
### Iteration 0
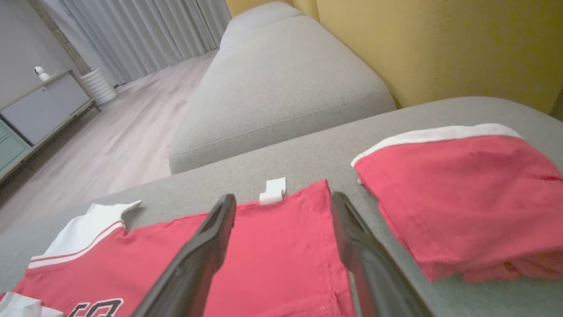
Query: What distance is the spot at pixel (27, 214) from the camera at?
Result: Roughly 128.0 cm.

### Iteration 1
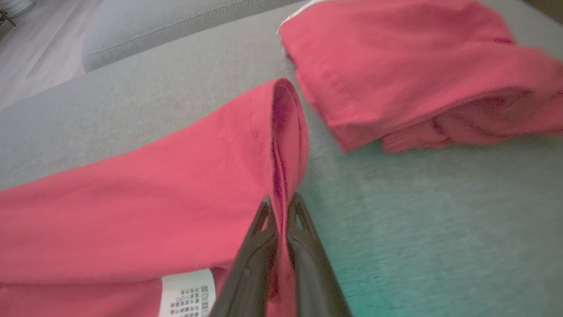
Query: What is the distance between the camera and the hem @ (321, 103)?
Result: Roughly 13.2 cm.
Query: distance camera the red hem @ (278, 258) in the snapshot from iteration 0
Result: Roughly 20.6 cm.

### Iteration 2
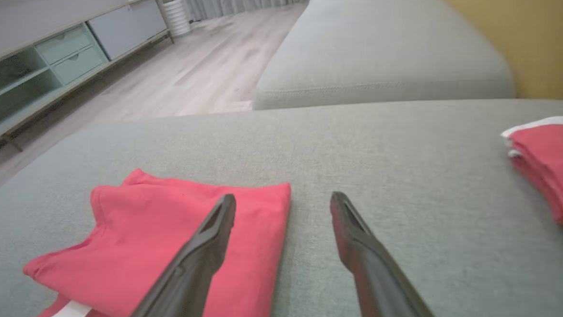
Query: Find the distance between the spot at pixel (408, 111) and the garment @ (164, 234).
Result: Roughly 32.8 cm.

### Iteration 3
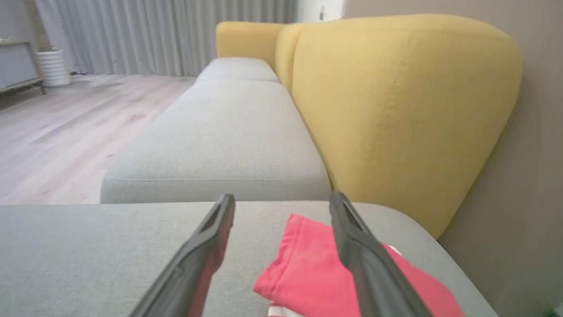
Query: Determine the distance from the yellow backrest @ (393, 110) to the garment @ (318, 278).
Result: Roughly 35.8 cm.
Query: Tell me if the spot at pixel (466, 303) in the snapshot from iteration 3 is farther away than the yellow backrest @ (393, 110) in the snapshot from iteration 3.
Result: No.
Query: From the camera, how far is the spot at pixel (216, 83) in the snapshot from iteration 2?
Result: Roughly 157.4 cm.

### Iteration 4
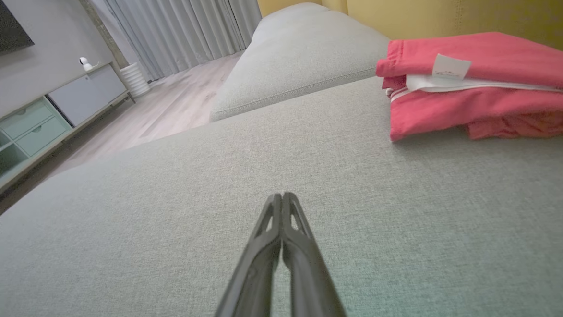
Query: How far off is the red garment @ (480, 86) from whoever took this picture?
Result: Roughly 19.7 cm.
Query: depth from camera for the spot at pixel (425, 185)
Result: Roughly 18.8 cm.
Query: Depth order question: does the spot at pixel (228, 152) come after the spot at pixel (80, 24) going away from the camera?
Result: No.
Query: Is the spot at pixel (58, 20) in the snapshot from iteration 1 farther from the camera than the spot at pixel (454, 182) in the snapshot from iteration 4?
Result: Yes.
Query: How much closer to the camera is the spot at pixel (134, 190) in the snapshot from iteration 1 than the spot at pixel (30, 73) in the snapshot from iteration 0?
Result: 206.6 cm.
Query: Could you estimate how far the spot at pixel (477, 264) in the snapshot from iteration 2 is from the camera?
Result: Roughly 15.8 cm.
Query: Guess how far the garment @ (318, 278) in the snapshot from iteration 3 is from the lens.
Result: Roughly 21.2 cm.
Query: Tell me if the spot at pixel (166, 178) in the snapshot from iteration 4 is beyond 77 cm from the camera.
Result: No.
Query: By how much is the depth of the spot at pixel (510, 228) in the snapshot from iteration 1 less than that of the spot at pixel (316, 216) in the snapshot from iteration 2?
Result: 9.7 cm.
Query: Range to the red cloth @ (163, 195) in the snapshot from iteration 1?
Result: Roughly 13.7 cm.
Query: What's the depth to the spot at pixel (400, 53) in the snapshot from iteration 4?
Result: Roughly 28.5 cm.
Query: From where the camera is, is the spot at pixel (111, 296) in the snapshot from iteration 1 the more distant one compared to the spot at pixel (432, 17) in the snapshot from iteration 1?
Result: No.
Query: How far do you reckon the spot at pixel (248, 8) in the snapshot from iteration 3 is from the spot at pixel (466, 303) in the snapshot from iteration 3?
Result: Roughly 353.0 cm.
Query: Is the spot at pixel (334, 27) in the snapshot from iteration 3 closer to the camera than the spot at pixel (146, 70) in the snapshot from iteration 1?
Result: No.
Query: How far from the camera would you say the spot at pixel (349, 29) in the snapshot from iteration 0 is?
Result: Roughly 79.9 cm.
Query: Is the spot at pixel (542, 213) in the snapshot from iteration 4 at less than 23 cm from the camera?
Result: Yes.
